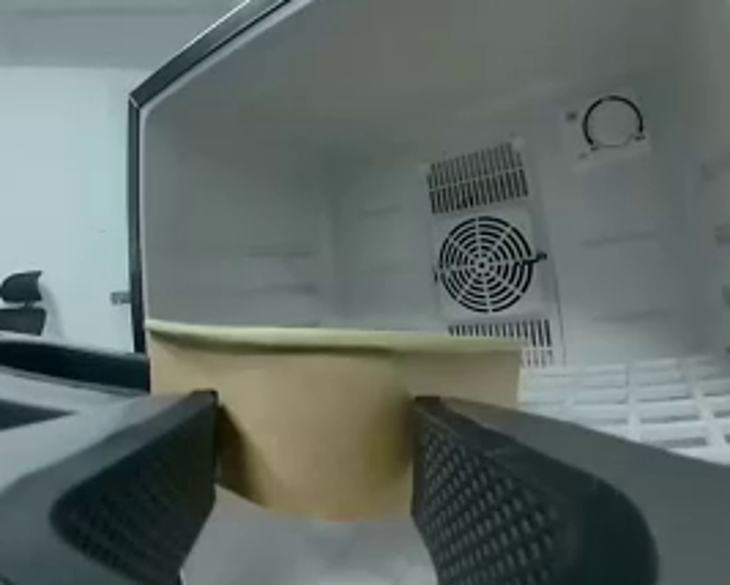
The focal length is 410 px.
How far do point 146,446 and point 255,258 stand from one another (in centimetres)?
30.6

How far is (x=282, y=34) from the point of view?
0.202 m

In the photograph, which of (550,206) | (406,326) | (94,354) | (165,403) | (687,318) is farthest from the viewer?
(406,326)

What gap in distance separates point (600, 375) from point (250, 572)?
0.310 m

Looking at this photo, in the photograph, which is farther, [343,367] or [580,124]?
[580,124]

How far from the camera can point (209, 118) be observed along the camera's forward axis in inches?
11.45

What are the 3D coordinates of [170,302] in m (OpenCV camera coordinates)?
(-0.146, 0.011, 0.295)

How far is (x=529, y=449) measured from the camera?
7.2 cm

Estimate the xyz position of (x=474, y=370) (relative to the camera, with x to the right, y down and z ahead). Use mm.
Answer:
(29, 21, 112)

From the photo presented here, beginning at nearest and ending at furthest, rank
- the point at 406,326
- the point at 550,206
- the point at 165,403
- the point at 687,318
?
the point at 165,403 → the point at 687,318 → the point at 550,206 → the point at 406,326

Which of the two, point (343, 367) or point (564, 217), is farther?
point (564, 217)

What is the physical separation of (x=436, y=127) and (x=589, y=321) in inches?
8.40

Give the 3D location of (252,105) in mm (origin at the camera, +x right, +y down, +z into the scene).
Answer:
(-84, -140, 281)

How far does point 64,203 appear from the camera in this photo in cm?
198.5

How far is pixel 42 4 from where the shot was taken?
1.821 metres

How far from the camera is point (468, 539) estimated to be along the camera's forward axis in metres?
0.085

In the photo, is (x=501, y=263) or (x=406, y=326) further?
(x=406, y=326)

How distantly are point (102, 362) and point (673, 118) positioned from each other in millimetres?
391

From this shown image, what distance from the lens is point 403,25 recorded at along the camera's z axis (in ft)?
0.673

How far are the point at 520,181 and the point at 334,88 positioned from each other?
17.3 centimetres

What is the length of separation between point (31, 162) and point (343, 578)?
2644 mm

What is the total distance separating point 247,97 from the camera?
0.878 feet

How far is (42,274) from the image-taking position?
1.924 meters
